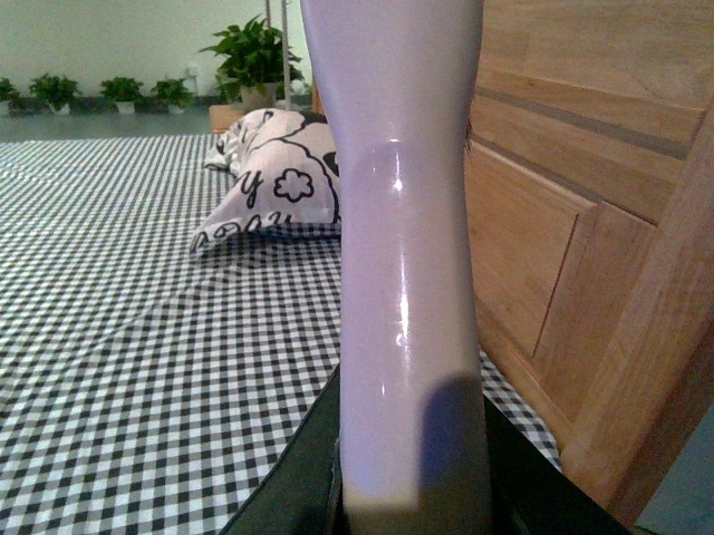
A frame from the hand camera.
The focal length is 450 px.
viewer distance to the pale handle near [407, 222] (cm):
7.5
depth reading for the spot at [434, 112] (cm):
8.2
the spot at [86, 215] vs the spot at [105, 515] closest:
spot at [105, 515]
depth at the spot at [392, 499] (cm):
6.4
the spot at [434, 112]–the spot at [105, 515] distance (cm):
44.8
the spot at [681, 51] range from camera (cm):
31.6
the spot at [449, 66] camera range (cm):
8.5
